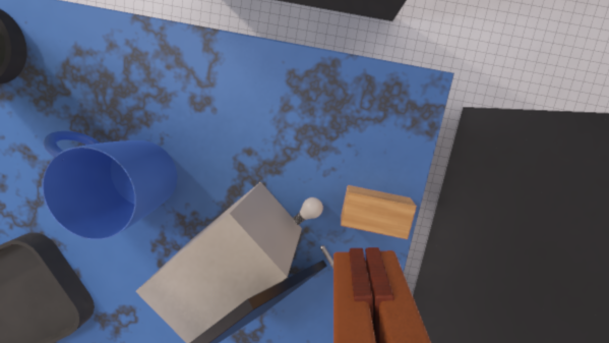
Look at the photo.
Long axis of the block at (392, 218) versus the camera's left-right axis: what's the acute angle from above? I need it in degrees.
10°
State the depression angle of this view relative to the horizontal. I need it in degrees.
75°
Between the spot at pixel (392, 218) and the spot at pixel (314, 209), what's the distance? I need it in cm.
8.8 centimeters
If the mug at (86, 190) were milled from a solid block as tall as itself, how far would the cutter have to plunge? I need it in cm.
7.9 centimeters
